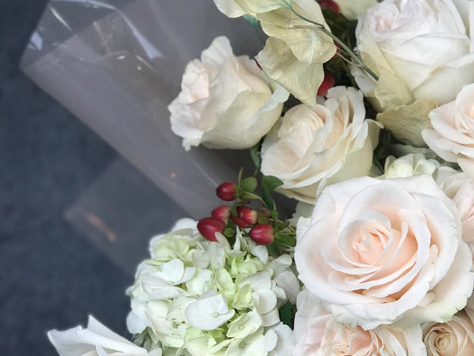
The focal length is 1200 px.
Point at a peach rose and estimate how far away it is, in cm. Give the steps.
Position in the image: (385, 253)
Edges: (298, 234), (469, 271)
Span in pixels = sqrt((469 - 298)^2 + (271 - 234)^2) = 175 px
Actual span ≈ 9.5 cm
Distance from the camera = focal length * actual span / span in pixels = 1200 * 9.5 / 175 = 65.1 cm
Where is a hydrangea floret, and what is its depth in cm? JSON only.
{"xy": [215, 311], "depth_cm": 70.8}
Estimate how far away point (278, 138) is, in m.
0.79
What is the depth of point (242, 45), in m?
0.87
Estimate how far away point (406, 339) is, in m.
0.68
